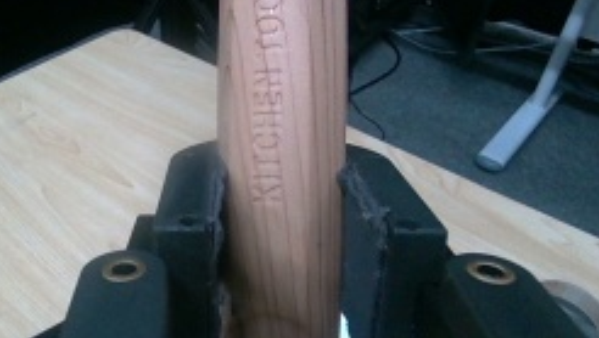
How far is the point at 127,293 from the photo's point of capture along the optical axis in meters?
0.065

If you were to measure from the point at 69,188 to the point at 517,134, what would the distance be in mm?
1383

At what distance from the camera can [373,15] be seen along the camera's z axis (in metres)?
1.979

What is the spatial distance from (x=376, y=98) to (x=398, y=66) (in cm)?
22.3

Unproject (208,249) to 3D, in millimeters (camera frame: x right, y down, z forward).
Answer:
(-13, 11, 74)

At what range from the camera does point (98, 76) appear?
55.8 centimetres

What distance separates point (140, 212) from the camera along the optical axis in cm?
41.3

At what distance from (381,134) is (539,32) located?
0.818 metres

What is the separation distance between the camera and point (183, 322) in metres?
0.076

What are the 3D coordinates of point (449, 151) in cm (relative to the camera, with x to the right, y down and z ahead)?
(40.5, -4.8, 153.2)

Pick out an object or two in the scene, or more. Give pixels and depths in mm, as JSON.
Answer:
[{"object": "wooden handle", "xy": [286, 117], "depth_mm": 89}]

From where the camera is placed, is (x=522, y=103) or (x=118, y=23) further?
(x=522, y=103)

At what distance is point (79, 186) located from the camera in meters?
0.428

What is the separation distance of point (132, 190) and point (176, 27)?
101.3 centimetres

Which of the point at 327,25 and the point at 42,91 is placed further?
the point at 42,91

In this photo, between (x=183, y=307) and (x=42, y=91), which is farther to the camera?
(x=42, y=91)

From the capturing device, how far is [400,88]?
69.76 inches

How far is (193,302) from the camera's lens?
0.076 metres
